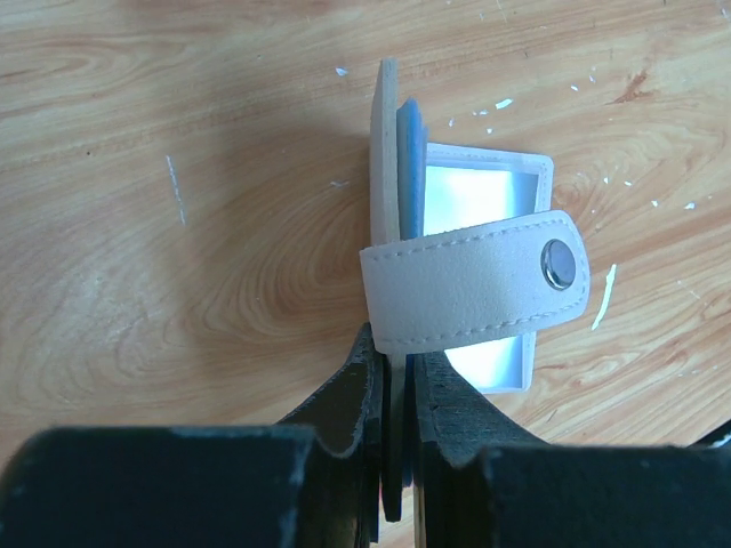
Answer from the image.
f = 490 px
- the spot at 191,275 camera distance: 17 centimeters.
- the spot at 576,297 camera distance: 9 centimeters.
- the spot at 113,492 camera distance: 3 centimeters.
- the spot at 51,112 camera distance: 15 centimeters.
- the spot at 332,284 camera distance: 19 centimeters.
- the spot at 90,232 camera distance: 16 centimeters.
